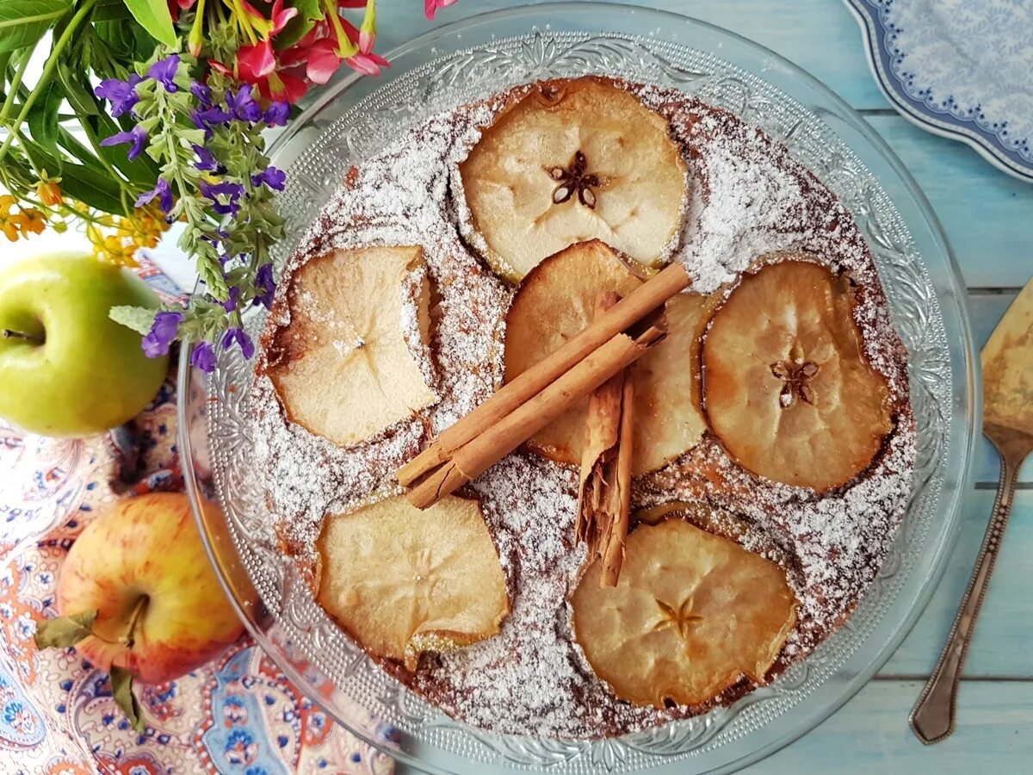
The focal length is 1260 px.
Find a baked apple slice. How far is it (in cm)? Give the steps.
Location: (794, 377)
Edges: (766, 265), (820, 491)
Apparent size = √((820 − 766)² + (491 − 265)²) = 232 px
Physical size ≈ 7.7 cm
Depth = focal length × physical size ÷ apparent size = 1260 × 7.7 ÷ 232 = 41.8 cm
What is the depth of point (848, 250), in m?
0.429
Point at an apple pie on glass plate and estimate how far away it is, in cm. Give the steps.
Location: (691, 443)
Edges: (371, 159), (800, 655)
Apparent size = √((800 − 371)² + (655 − 159)²) = 656 px
Physical size ≈ 22.3 cm
Depth = focal length × physical size ÷ apparent size = 1260 × 22.3 ÷ 656 = 42.8 cm
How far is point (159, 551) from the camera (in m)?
0.469
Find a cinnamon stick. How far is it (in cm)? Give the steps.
Location: (608, 469)
Edges: (601, 585), (614, 294)
Apparent size = √((614 − 601)² + (585 − 294)²) = 291 px
Physical size ≈ 9.5 cm
Depth = focal length × physical size ÷ apparent size = 1260 × 9.5 ÷ 291 = 41.1 cm
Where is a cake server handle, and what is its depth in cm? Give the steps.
Location: (955, 647)
Edges: (924, 742), (1017, 455)
Apparent size = √((1017 − 924)² + (742 − 455)²) = 302 px
Physical size ≈ 11.2 cm
Depth = focal length × physical size ÷ apparent size = 1260 × 11.2 ÷ 302 = 46.7 cm
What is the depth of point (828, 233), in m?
0.429
